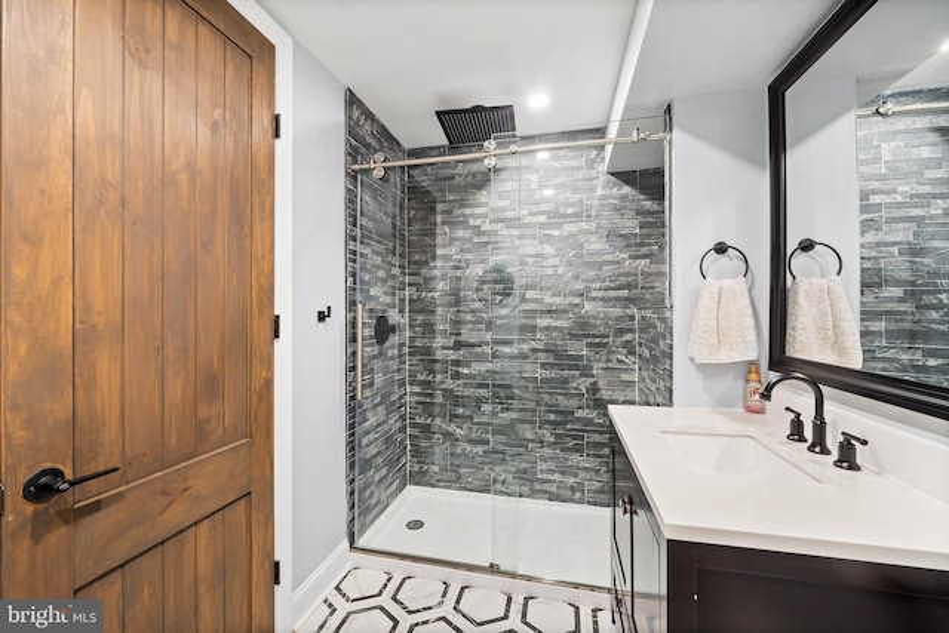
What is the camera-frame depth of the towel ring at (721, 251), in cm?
170.0
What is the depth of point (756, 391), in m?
1.63
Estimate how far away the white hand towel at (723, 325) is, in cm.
165.0
